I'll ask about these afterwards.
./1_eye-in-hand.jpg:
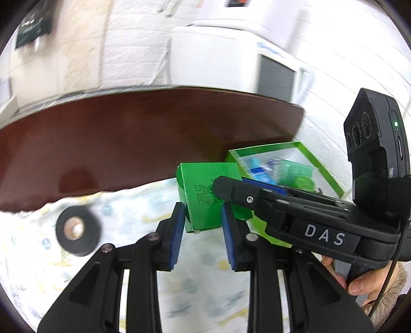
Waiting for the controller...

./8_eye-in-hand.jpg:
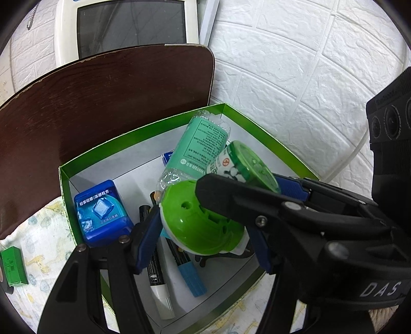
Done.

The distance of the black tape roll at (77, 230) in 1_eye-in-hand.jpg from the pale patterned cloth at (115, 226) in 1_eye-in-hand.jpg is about 6.4 centimeters.
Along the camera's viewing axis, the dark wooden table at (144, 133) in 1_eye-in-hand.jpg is 17.5 centimeters out.
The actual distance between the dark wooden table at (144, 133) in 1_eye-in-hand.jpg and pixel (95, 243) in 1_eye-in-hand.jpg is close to 16.4 centimeters.
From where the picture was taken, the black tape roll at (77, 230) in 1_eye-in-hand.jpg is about 15.4 centimeters away.
